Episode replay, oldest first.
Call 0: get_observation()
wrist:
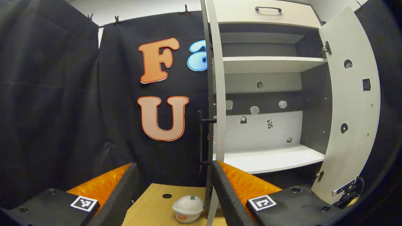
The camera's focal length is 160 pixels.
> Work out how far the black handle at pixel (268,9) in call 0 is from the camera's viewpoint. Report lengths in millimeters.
Roughly 467 millimetres from the viewpoint.
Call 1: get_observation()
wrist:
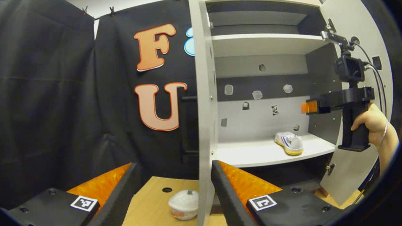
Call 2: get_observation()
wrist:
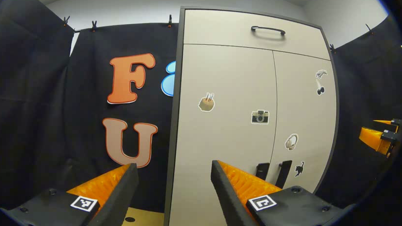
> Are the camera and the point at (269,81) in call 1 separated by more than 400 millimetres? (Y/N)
Y.
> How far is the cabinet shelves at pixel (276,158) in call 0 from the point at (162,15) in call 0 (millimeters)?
Somewhere around 1248 millimetres.
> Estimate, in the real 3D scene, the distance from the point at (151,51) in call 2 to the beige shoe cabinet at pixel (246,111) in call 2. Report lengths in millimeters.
I get 713 millimetres.
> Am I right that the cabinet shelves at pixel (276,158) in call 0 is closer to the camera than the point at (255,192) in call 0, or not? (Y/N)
N.
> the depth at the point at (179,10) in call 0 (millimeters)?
973 millimetres or so.
